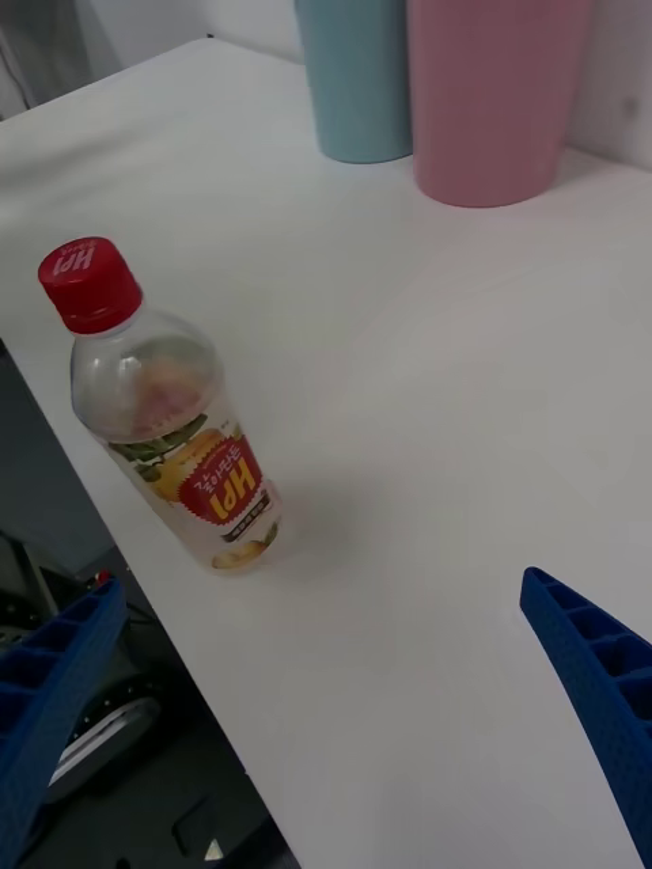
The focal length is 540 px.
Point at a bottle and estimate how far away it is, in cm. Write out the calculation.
Pixel: (170, 435)
Edge pixels: (105, 445), (216, 353)
Apparent size = √((216 - 105)² + (445 - 353)²) = 144 px
Actual size ≈ 6.3 cm
Distance = focal length · actual size / apparent size = 540 · 6.3 / 144 = 23.6 cm
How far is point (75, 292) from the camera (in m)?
0.187
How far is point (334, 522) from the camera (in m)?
0.346
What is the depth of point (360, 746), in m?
0.267
